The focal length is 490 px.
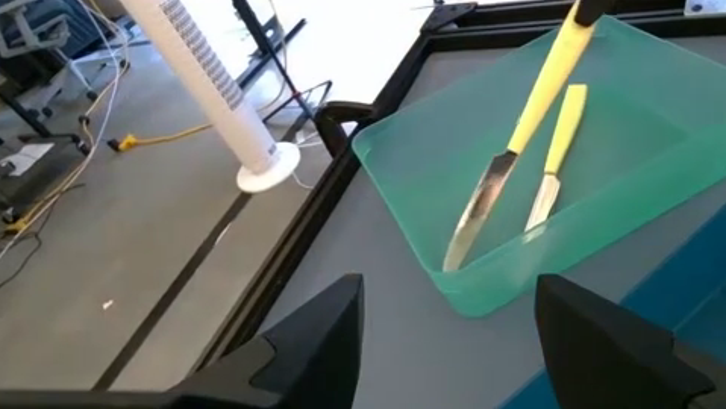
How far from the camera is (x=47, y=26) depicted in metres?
3.370

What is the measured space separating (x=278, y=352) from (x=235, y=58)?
10.392 feet

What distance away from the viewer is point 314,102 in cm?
239.1

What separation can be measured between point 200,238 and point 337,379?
1989mm

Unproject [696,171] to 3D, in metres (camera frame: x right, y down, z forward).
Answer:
(0.224, -0.022, 0.310)

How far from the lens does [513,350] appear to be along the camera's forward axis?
303mm

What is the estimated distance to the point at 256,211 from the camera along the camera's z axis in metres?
1.950

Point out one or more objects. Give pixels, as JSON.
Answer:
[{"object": "yellow-handled knife", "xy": [528, 118]}]

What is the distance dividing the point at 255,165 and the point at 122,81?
6.835 feet

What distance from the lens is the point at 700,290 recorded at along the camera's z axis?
0.268 meters

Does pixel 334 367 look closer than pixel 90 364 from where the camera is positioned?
Yes

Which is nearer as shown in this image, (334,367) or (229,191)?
(334,367)

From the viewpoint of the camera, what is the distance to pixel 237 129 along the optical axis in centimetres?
191.0

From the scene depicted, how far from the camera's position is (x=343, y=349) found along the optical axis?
0.083m

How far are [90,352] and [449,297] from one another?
182.9 centimetres

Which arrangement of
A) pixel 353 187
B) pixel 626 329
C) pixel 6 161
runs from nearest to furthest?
pixel 626 329 → pixel 353 187 → pixel 6 161

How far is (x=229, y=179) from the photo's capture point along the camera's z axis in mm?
2184

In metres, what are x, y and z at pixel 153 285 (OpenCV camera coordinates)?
(-0.771, 0.301, 1.879)
